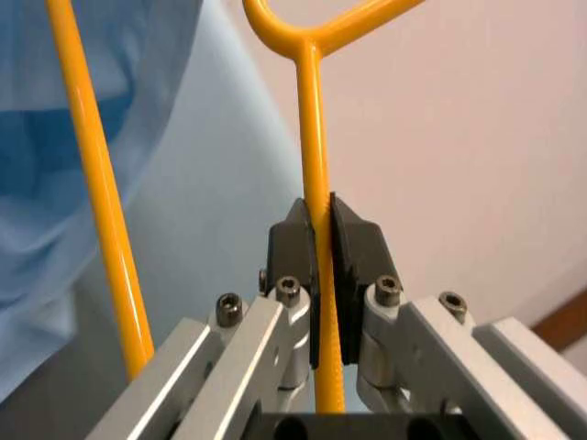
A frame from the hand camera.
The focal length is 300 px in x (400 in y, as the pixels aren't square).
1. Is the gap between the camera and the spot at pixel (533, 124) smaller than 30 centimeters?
no
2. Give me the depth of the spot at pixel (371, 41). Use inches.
20.5 inches
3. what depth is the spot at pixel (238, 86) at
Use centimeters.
49.2 centimeters
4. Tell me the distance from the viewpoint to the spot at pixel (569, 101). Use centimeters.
56.9 centimeters
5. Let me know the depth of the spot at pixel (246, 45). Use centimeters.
49.3 centimeters
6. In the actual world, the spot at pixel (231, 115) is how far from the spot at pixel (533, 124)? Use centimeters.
56.9 centimeters
